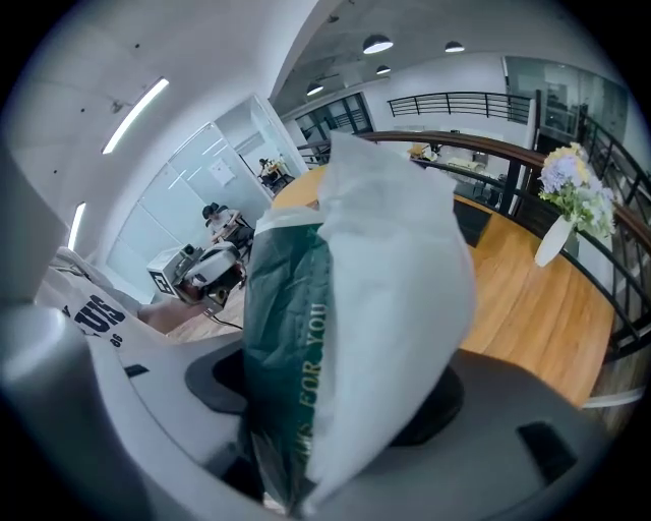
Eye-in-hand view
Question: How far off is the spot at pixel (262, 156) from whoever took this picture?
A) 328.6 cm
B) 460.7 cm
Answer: B)

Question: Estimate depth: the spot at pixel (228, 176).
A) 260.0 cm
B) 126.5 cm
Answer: A)

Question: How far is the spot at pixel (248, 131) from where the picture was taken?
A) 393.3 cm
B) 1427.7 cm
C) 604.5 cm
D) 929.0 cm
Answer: A)

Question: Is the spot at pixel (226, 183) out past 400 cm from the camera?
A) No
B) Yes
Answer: A)

